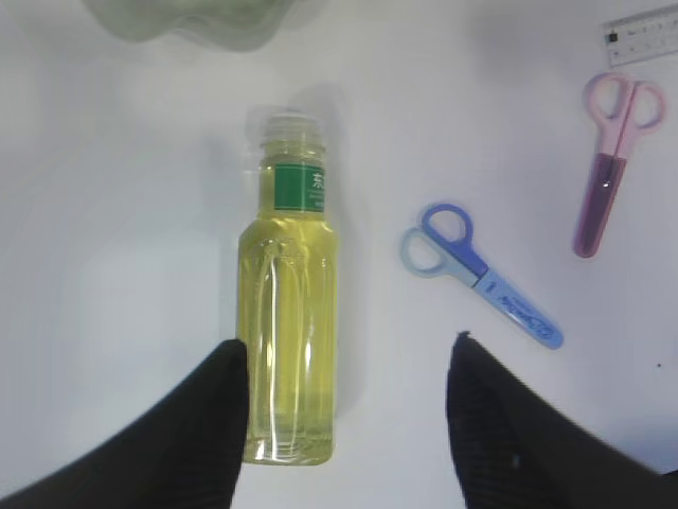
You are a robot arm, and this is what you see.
the bottle real width: 5.7 centimeters
real length of the bottle: 21.9 centimeters
depth of the bottle: 29.5 centimeters
